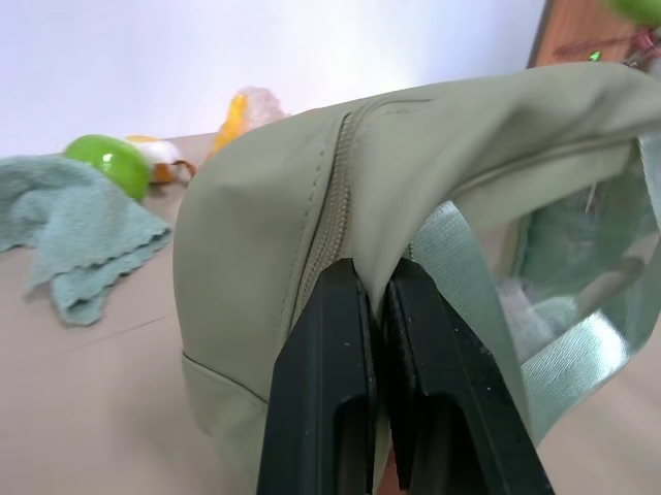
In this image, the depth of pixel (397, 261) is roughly 82 millimeters.
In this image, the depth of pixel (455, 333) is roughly 67 millimeters.
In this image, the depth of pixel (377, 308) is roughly 80 millimeters.
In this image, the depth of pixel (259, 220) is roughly 113 millimeters.
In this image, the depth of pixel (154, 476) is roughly 180 millimeters.
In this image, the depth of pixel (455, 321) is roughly 69 millimeters.
